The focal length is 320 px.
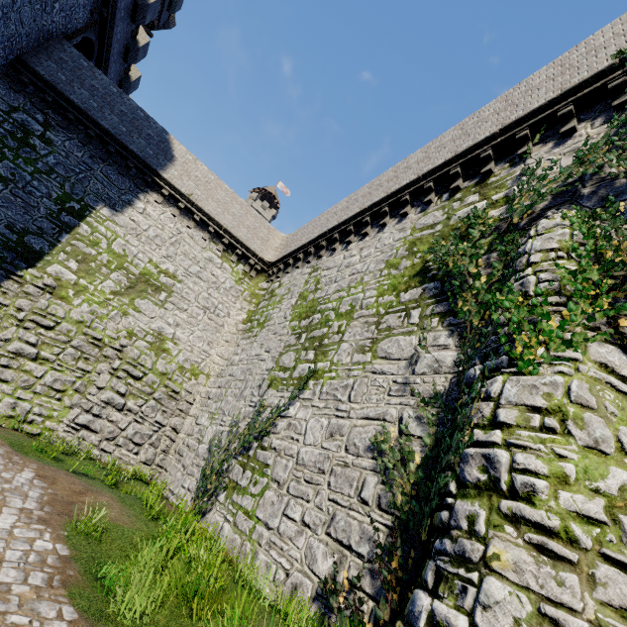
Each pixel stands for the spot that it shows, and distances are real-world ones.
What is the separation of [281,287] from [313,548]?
12.8 metres

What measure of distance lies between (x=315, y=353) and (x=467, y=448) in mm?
6728

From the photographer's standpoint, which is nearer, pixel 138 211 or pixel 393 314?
pixel 393 314

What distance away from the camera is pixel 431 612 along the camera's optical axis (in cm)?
363

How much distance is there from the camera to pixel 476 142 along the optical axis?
33.4 feet

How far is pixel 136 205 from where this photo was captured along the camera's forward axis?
16.5 meters

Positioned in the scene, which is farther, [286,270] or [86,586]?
[286,270]

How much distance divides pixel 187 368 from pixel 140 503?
26.8 ft

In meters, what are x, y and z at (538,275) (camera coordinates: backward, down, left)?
(-5.60, -0.67, -3.96)

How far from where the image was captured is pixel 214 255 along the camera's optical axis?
61.5 ft

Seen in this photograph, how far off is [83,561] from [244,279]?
15.7 m

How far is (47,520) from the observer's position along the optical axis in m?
6.03

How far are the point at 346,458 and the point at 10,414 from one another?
12551 mm

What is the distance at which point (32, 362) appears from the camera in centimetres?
1256

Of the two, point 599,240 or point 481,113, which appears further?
point 481,113

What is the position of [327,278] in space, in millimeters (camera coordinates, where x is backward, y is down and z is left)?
(-13800, -1514, -594)

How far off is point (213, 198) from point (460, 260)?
51.1ft

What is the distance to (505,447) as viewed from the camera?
4.03 meters

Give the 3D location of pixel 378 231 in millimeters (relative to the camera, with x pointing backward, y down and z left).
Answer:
(-12861, -3338, -2642)

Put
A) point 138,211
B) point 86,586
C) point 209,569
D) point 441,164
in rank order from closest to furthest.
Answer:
point 86,586 < point 209,569 < point 441,164 < point 138,211

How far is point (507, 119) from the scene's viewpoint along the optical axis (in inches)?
384

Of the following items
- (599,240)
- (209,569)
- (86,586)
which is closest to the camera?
(86,586)

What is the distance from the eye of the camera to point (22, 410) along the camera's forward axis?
11.8 m
